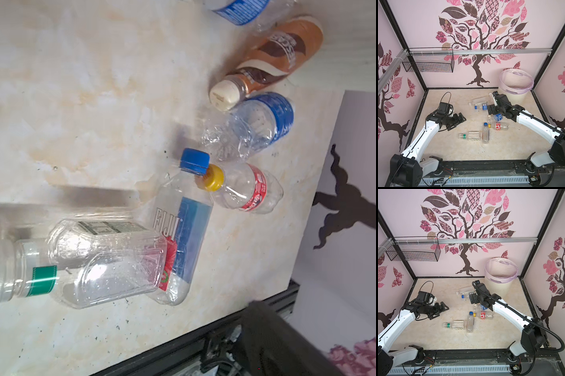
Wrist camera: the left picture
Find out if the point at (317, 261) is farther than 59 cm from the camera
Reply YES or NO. YES
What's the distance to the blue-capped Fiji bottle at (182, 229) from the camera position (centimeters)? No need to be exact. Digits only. 29
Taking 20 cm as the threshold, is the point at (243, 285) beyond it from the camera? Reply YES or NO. YES
